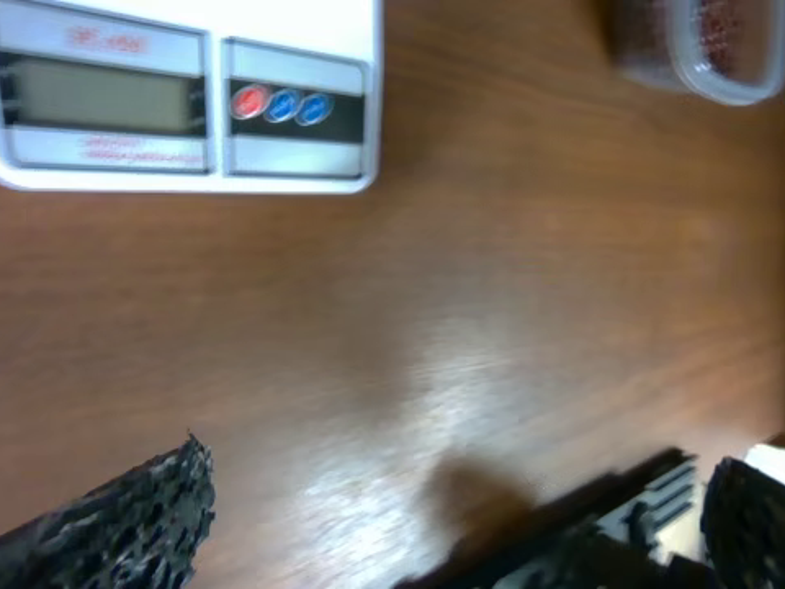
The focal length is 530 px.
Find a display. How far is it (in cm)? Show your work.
Pixel: (76, 95)
Edge pixels: (99, 128), (105, 68)
Size in pixels = sqrt((105 - 99)^2 + (128 - 68)^2) = 60 px
Physical size ≈ 2.2 cm
Depth = focal length * physical size / size in pixels = 530 * 2.2 / 60 = 19.4 cm
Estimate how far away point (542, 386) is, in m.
0.41
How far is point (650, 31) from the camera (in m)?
0.37
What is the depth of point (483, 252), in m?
0.35
